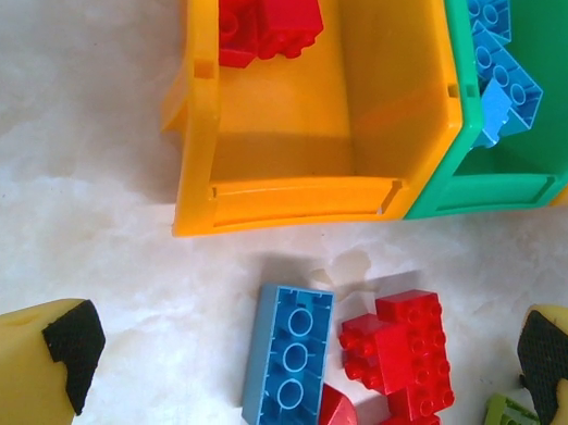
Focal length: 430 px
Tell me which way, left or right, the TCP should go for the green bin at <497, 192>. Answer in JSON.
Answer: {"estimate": "right"}
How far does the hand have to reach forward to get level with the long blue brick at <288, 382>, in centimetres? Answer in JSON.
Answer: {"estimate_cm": 6.6}
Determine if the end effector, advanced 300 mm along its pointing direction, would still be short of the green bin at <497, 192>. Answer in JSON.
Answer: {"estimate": false}
